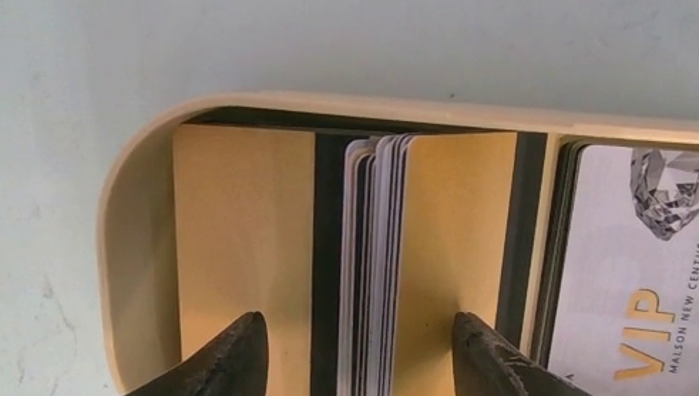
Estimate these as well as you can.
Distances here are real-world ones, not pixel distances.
distance from the point at x=228, y=315 to the point at x=338, y=204 is roughly 4.2 centimeters
Looking through the camera, the point at x=309, y=60 is about 17.1 centimeters away.
Going straight from the point at x=17, y=160 to the point at x=487, y=77 covers 14.6 centimeters.
The distance from the camera to the point at x=487, y=77 is 16.3 centimeters.
From the lens, the point at x=668, y=56 is about 15.3 centimeters away.
Between the point at x=17, y=160 and the point at x=664, y=227, the one lying at greater depth is the point at x=17, y=160.
The camera is separated from the point at x=228, y=315 by 15.1 centimeters.
